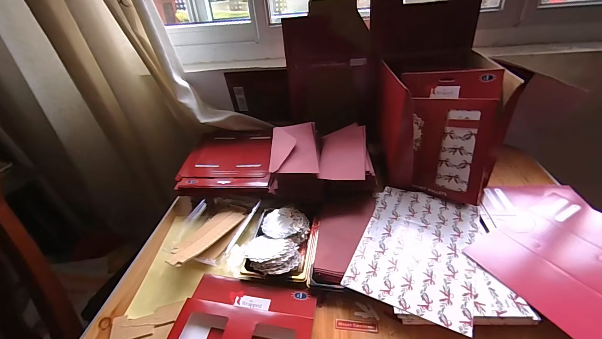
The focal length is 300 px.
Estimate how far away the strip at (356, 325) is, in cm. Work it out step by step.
Edge pixels: (334, 323), (378, 328)
Actual size ≈ 6.2 cm
Apparent size = √((378 - 334)² + (328 - 323)²) = 44 px
Distance from the camera = focal length · actual size / apparent size = 300 · 6.2 / 44 = 42.3 cm
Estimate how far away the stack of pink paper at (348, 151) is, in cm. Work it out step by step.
Edge pixels: (353, 123), (353, 180)
Actual size ≈ 12.3 cm
Apparent size = 180 - 123 = 57 px
Distance from the camera = focal length · actual size / apparent size = 300 · 12.3 / 57 = 64.7 cm
